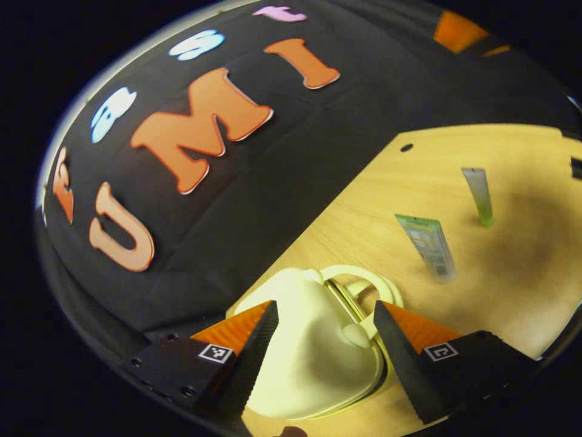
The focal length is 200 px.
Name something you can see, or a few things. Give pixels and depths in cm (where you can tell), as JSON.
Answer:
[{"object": "wider green-printed plastic tube", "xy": [431, 246], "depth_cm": 17.7}, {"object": "slim green-capped plastic tube", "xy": [478, 193]}, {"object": "pale wood-grain tabletop", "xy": [519, 267]}, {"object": "small cream hard-shell plastic suitcase", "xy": [313, 358]}]

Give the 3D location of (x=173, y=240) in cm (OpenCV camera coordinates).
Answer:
(-40.0, 7.8, 56.7)

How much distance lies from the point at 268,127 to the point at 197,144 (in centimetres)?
22.3

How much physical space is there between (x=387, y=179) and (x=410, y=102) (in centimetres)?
34.3

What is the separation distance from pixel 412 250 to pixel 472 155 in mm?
289

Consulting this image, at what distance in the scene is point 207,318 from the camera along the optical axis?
0.71 meters

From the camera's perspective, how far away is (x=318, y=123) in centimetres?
54.1

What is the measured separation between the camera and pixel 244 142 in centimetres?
53.5

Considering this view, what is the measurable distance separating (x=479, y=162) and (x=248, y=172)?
61.3cm

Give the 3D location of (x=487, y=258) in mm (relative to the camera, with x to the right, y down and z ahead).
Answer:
(279, 66, 165)

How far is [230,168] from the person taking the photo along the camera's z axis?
555 millimetres

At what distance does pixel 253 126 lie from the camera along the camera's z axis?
517mm

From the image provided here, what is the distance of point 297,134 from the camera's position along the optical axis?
1.855 ft

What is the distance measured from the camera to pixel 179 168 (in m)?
0.50

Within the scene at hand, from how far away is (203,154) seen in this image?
0.51 metres

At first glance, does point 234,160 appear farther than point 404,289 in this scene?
Yes

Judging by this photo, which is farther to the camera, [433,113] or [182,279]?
[182,279]

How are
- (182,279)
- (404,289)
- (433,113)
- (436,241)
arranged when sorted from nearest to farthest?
(436,241) → (404,289) → (433,113) → (182,279)
